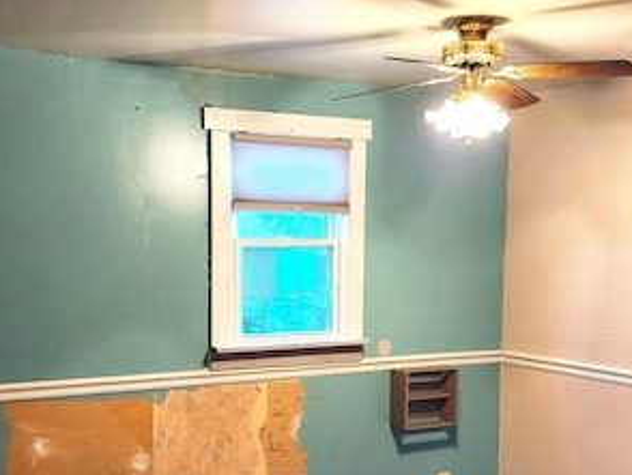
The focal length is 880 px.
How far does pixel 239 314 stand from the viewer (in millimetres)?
4078

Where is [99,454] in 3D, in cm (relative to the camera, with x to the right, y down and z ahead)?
(-92, 93, 369)

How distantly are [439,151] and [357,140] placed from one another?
49cm

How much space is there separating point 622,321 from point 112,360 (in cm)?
232

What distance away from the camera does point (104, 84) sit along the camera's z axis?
373 centimetres

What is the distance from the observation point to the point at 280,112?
13.5ft

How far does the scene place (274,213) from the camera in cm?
414

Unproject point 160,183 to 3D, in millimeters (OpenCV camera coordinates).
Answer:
(-674, -226, 3846)

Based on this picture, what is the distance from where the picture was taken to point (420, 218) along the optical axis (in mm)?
4529

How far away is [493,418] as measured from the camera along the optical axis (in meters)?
4.72

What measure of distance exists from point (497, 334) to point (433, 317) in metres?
0.43

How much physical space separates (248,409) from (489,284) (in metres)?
1.51

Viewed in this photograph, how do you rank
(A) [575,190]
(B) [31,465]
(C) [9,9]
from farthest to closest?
(A) [575,190] → (B) [31,465] → (C) [9,9]

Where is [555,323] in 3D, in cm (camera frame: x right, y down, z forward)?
(121, 44, 443)

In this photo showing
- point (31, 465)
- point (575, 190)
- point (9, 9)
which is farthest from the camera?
point (575, 190)

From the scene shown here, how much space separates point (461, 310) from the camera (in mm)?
4633

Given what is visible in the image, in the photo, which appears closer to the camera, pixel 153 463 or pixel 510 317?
pixel 153 463

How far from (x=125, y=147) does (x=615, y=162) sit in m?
2.22

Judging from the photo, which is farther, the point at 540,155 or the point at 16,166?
the point at 540,155

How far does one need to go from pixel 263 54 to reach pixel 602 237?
5.93 feet

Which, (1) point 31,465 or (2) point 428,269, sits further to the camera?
(2) point 428,269

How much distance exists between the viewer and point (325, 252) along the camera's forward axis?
4.33 metres

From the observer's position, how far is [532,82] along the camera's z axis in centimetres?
430
